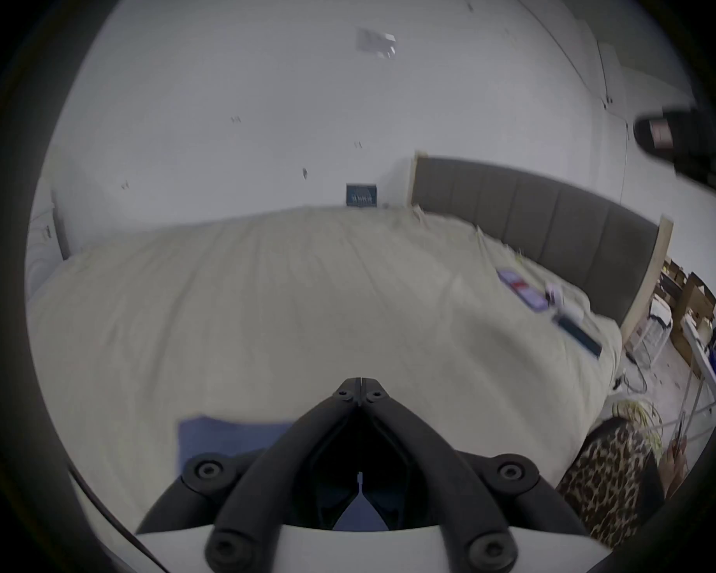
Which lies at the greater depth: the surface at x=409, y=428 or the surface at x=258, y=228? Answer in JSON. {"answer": "surface at x=258, y=228"}
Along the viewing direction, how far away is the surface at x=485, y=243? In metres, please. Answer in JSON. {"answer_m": 0.649}
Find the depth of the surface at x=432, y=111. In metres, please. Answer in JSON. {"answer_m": 0.988}
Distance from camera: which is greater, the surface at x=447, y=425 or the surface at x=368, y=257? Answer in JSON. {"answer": "surface at x=368, y=257"}
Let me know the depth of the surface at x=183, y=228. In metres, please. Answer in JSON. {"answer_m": 0.730}
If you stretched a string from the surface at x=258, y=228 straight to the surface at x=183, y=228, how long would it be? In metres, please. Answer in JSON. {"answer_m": 0.402}
